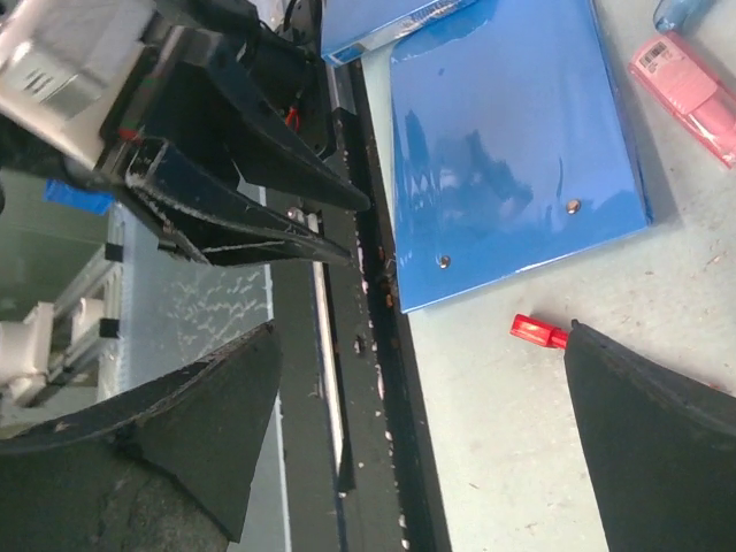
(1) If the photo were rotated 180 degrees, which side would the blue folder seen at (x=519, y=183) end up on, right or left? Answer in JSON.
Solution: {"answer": "left"}
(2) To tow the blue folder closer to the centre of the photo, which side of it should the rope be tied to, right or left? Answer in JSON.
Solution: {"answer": "left"}
